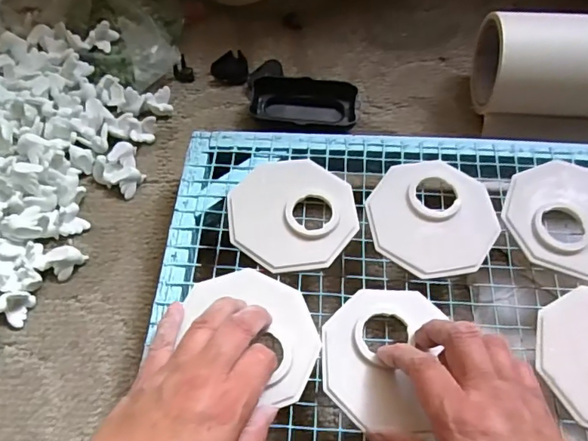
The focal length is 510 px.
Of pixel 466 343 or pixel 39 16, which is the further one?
pixel 39 16

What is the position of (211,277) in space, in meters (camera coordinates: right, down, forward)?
(-0.062, 0.043, 0.388)

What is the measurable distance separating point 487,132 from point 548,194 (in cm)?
12.1

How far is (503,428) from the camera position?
26.8 cm

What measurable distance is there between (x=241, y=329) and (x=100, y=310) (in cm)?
18.1

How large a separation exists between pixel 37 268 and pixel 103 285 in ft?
0.187

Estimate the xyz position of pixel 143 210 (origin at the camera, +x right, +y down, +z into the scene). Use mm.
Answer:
(-142, -10, 485)

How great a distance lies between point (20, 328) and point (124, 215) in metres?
0.129

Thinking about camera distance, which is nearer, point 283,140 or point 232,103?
point 283,140

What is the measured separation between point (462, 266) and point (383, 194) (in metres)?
0.085

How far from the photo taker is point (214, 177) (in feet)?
1.433

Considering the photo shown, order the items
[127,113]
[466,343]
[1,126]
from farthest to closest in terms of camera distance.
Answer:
[127,113], [1,126], [466,343]

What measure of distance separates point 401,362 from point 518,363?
7.2cm

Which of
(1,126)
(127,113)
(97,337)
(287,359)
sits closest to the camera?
(287,359)

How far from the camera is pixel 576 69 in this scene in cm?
49.0

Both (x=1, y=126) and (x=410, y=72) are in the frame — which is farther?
(x=410, y=72)

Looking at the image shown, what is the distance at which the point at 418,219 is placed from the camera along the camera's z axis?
40.8 centimetres

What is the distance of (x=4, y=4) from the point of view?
0.529m

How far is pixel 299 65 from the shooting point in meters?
0.588

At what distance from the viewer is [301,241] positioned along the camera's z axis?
0.399 meters

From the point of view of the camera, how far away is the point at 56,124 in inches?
20.07

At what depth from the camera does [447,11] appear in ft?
2.029

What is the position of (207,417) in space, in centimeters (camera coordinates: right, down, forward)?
(-4.5, 10.4, 26.9)
